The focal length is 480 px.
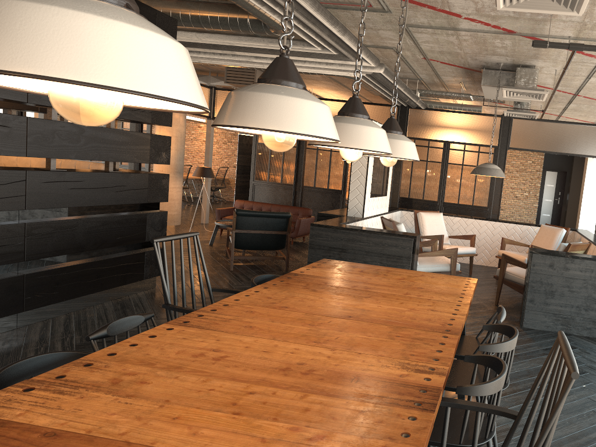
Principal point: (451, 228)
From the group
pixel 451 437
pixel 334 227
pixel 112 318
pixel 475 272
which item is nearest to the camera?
pixel 451 437

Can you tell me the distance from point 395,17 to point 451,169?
17.3 ft

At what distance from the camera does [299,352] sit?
1.78 m

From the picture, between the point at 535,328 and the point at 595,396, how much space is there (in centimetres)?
153

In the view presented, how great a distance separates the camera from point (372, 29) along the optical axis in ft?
18.7

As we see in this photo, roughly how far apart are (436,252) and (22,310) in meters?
3.75

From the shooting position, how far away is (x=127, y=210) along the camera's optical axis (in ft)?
15.0

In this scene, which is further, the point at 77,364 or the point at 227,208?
the point at 227,208

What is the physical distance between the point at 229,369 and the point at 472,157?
8927 millimetres

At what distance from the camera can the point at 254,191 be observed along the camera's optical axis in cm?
1084

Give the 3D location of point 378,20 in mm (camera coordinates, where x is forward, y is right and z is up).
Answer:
(5305, -813, 2282)

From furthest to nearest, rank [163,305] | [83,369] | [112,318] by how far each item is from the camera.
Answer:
[112,318] > [163,305] > [83,369]

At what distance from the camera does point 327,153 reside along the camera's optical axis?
1058 centimetres

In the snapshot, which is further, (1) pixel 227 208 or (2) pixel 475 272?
(1) pixel 227 208

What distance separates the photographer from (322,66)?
6.21 m

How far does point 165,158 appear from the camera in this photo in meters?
4.93

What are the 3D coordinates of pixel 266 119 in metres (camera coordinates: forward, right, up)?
(1.27, -0.49, 0.29)

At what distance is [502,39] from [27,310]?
5.05 metres

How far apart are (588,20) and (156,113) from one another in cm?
426

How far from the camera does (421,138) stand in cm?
922

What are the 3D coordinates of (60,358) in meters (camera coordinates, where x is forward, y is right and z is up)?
(1.71, -1.38, -0.46)

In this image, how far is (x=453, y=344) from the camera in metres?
2.04
